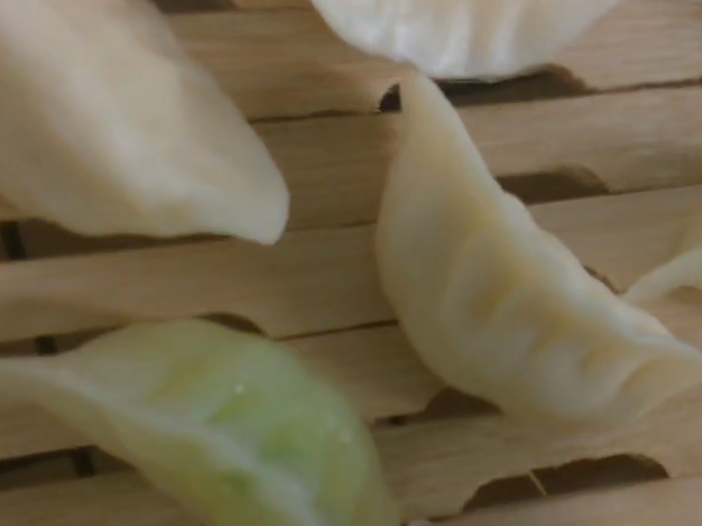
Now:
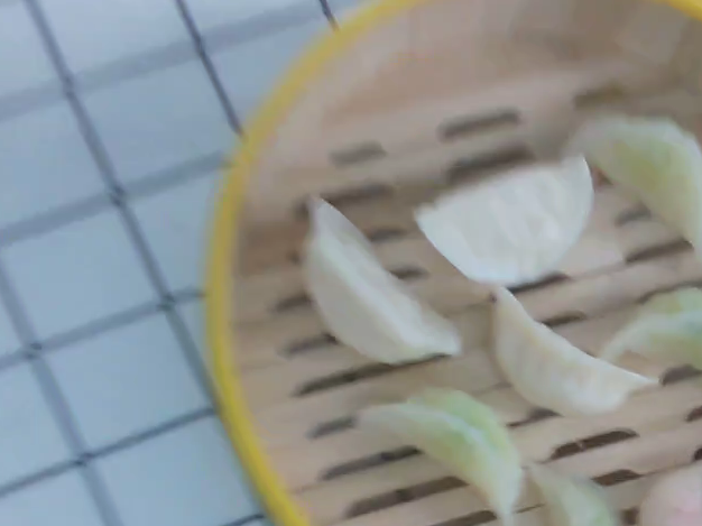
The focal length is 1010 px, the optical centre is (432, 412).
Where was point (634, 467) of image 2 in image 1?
out of view
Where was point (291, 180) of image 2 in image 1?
out of view
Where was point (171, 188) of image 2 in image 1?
out of view
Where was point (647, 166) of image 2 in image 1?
out of view
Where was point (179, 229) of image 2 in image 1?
out of view
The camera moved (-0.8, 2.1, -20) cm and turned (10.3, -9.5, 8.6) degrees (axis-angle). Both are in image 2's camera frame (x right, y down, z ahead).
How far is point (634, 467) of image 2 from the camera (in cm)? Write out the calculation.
In image 1: out of view, so can't triangulate
Depth by eye ≈ 33.4 cm
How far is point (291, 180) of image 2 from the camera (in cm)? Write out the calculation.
In image 1: out of view, so can't triangulate
Depth by eye ≈ 32.0 cm
